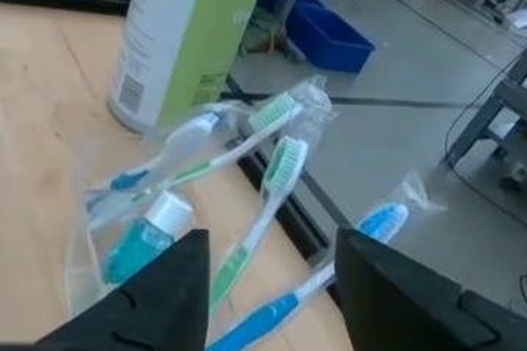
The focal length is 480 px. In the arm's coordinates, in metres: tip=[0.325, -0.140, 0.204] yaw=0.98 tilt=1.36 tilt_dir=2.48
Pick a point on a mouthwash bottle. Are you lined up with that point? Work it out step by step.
Mouthwash bottle: at (138, 248)
Where the gripper would land if it went straight down: below the picture
Gap right in the picture ≈ -0.022 m
Gap up in the picture ≈ 0.128 m
Picture right, in the arm's axes = (cos(yaw), sin(yaw)) = (cos(0.98), sin(0.98)) = (0.557, 0.830)
Picture up, in the arm's axes = (-sin(yaw), cos(yaw)) = (-0.830, 0.557)
Move = gap right * picture right + gap up * picture up = -0.022 * (0.557, 0.830) + 0.128 * (-0.830, 0.557) = (-0.118, 0.053) m
Goal = tip + move = (0.325, -0.140) + (-0.118, 0.053) = (0.207, -0.087) m
Distance to move = sqrt((-0.118)^2 + 0.053^2) = 0.129 m
Lined up (within 0.02 m)? 0.129 >= 0.02, so no
